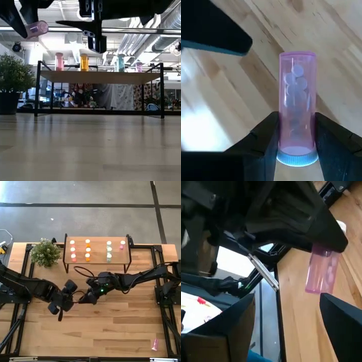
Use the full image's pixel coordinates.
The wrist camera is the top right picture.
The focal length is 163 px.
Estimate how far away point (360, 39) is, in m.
0.234
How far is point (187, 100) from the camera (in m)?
0.404
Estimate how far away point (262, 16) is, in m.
0.292
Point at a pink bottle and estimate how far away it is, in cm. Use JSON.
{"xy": [297, 100], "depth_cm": 9.6}
